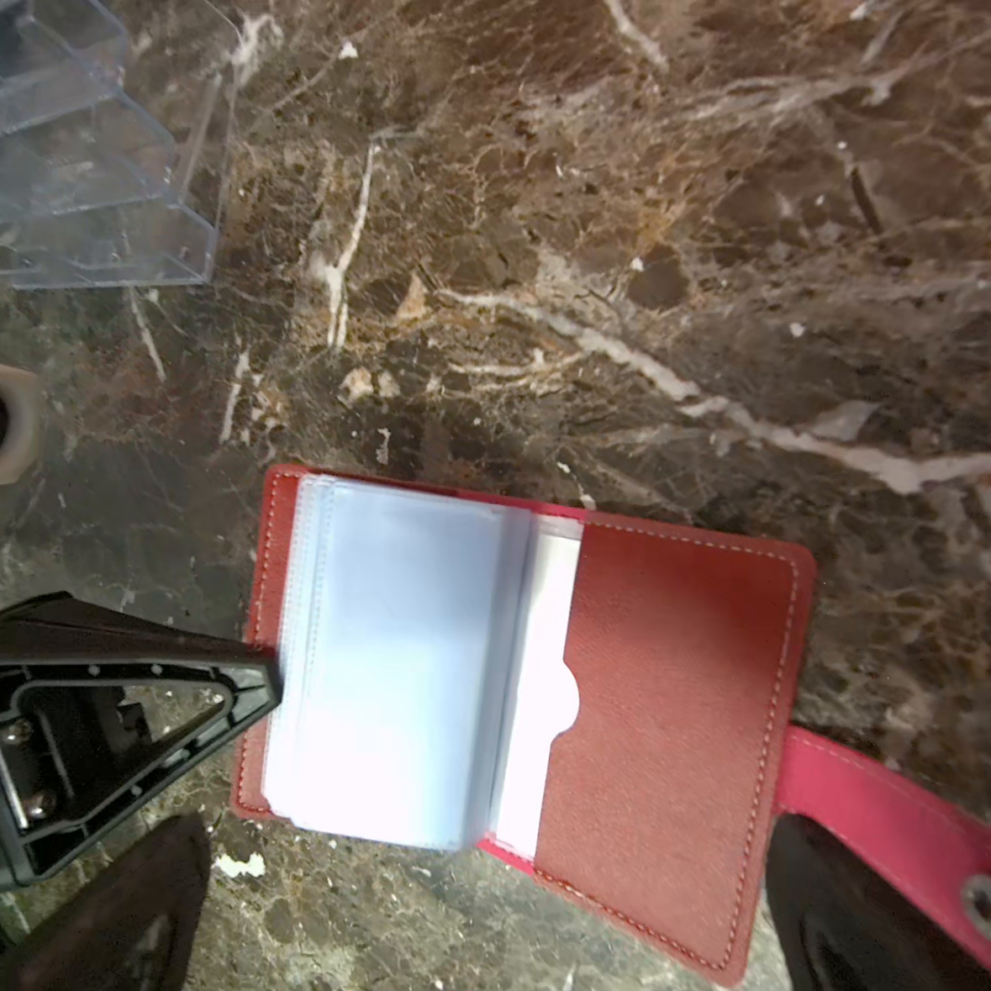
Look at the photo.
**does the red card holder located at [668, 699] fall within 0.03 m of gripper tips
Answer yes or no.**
No.

